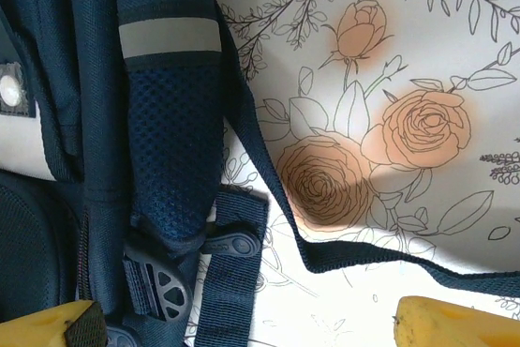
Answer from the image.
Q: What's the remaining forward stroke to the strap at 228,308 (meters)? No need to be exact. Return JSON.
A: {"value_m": 0.06}
